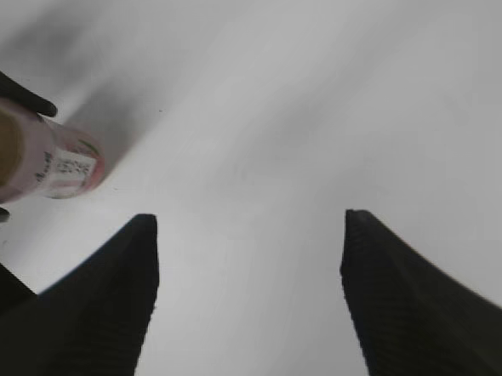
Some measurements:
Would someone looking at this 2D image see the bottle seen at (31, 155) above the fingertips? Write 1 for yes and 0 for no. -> 1.
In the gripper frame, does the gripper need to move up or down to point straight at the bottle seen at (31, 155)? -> To aim directly at the bottle seen at (31, 155), the end effector must shift, in its own frame, down.
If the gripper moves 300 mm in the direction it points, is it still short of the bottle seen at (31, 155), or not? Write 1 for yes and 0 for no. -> 0
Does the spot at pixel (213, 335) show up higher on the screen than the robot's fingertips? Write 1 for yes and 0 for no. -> 0.
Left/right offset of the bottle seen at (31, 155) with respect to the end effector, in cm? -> The side-to-side move that centers the gripper on the bottle seen at (31, 155) is 12.2 cm to the left.
